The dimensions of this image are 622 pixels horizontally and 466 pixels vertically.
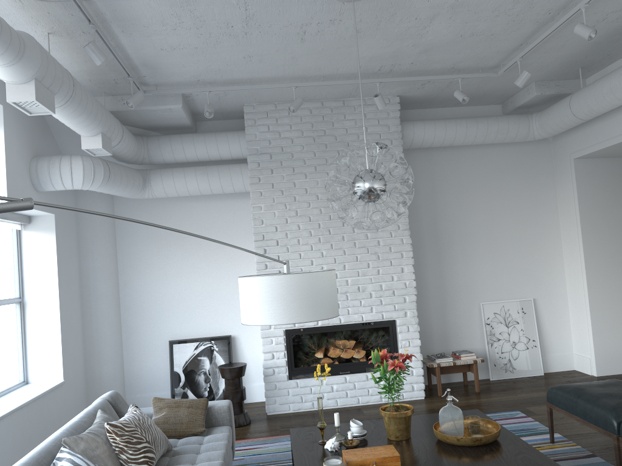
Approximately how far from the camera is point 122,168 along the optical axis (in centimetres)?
522

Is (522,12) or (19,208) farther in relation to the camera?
(522,12)

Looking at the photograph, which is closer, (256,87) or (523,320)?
(256,87)

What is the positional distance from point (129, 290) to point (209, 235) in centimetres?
107

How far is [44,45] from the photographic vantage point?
153 inches

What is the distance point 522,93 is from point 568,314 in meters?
2.65

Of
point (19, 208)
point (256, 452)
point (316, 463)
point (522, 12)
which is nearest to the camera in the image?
point (19, 208)

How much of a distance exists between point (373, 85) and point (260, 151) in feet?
4.36

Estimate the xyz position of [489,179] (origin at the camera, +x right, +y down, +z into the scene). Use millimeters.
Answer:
(2124, -633, 6417)

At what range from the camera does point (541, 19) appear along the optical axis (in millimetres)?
4125

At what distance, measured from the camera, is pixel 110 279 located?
5.87 m

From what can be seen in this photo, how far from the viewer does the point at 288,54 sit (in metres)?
4.43

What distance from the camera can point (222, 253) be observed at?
241 inches

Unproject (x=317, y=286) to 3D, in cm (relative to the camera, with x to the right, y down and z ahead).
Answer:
(3, 22, 221)

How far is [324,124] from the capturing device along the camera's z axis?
569 centimetres

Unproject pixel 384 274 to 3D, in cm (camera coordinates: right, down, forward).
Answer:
(78, 44, 566)

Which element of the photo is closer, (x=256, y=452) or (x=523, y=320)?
(x=256, y=452)

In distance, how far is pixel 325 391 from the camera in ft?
18.1

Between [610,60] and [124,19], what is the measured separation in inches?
175

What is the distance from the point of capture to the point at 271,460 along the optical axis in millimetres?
4146

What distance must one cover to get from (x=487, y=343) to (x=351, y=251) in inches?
80.1

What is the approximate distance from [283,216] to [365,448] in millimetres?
3099

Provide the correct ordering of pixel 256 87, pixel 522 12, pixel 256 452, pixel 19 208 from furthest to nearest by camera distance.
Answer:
pixel 256 87
pixel 256 452
pixel 522 12
pixel 19 208
